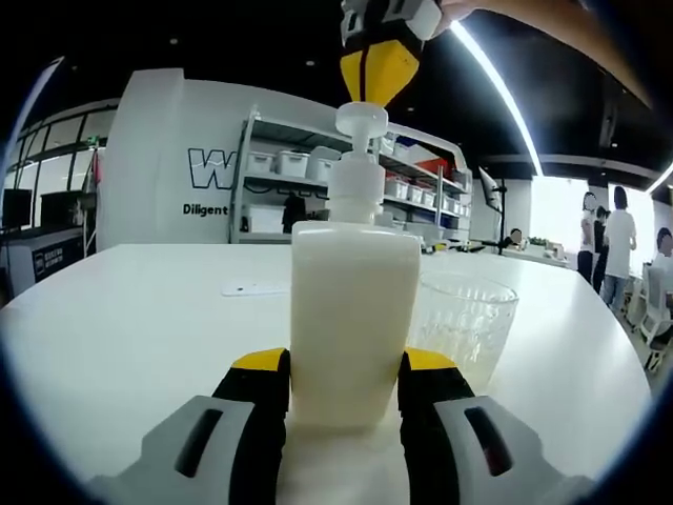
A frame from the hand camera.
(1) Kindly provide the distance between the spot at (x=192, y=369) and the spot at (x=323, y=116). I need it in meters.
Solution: ~3.19m.
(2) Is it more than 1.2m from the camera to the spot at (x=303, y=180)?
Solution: Yes.
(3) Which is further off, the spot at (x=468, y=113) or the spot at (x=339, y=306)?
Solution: The spot at (x=468, y=113).
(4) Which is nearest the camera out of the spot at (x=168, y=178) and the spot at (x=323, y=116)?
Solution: The spot at (x=168, y=178).
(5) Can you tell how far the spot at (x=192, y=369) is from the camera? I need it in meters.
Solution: ~0.13m.
